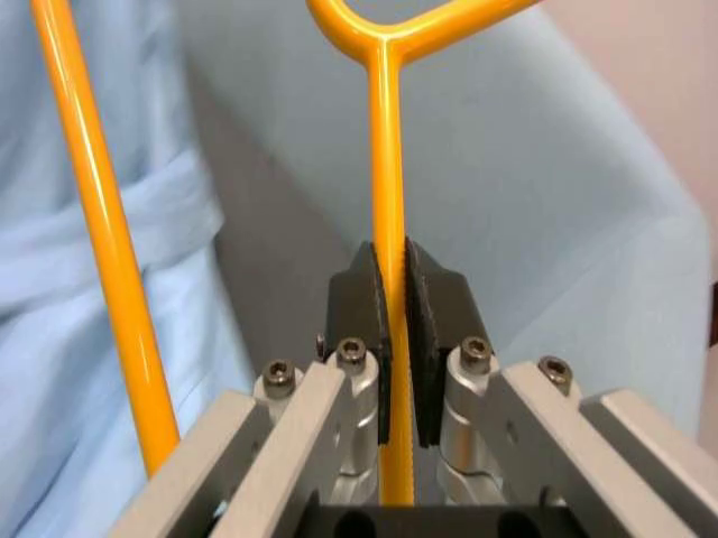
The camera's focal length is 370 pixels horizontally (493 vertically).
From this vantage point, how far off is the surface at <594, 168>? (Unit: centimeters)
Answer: 44.8 centimeters
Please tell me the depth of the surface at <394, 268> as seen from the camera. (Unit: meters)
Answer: 0.130 meters
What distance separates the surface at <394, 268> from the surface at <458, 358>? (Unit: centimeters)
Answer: 4.5 centimeters
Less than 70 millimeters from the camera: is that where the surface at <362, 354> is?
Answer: No
